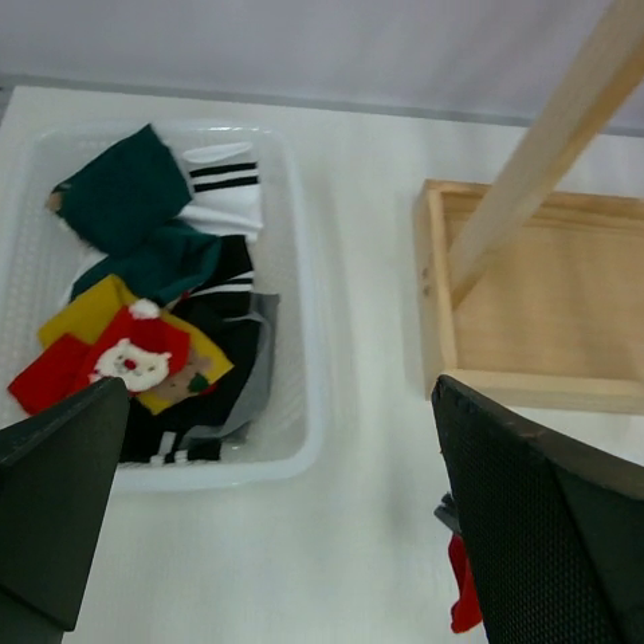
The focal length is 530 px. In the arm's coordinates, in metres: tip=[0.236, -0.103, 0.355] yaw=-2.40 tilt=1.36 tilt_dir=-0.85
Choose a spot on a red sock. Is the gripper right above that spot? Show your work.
Red sock: pixel (466, 609)
Spot straight below the gripper: (244, 530)
Gap right in the picture ≈ 0.116 m
Gap up in the picture ≈ -0.058 m
Picture right, in the arm's axes = (cos(yaw), sin(yaw)) = (cos(-2.40), sin(-2.40)) = (-0.737, -0.675)
Picture up, in the arm's axes = (-sin(yaw), cos(yaw)) = (0.675, -0.737)
Move = gap right × picture right + gap up × picture up = 0.116 × (-0.737, -0.675) + (-0.058) × (0.675, -0.737) = (-0.125, -0.036) m
New position = tip + move = (0.236, -0.103) + (-0.125, -0.036) = (0.111, -0.139) m
Distance to move = √((-0.125)² + (-0.036)²) = 0.130 m
Lined up (within 0.02 m)? 0.130 ≥ 0.02, so no
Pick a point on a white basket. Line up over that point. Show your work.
White basket: pixel (36, 255)
Spot straight below the gripper: (244, 530)
Gap right in the picture ≈ -0.200 m
Gap up in the picture ≈ 0.225 m
Picture right, in the arm's axes = (cos(yaw), sin(yaw)) = (cos(-2.40), sin(-2.40)) = (-0.737, -0.675)
Picture up, in the arm's axes = (-sin(yaw), cos(yaw)) = (0.675, -0.737)
Move = gap right × picture right + gap up × picture up = -0.200 × (-0.737, -0.675) + 0.225 × (0.675, -0.737) = (0.299, -0.031) m
New position = tip + move = (0.236, -0.103) + (0.299, -0.031) = (0.535, -0.134) m
Distance to move = √(0.299² + (-0.031)²) = 0.301 m
Already lined up (within 0.02 m)? 0.301 ≥ 0.02, so no
